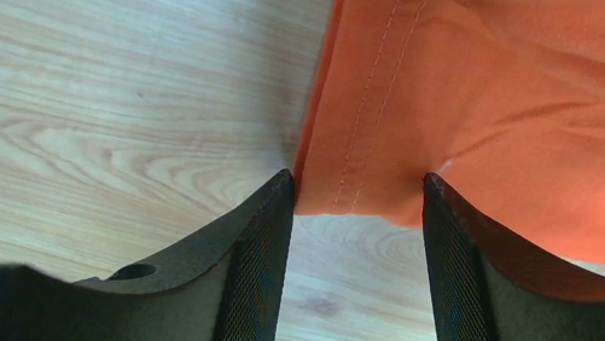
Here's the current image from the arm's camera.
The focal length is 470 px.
- Looking down from my wrist, is the orange cloth at pixel x=534, y=76 off to my left? Format: JSON
- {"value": false}
- fingertips to the orange cloth at pixel x=534, y=76, forward component along the gripper's pointing direction only, in centimetres? Format: JSON
- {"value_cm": 1.4}
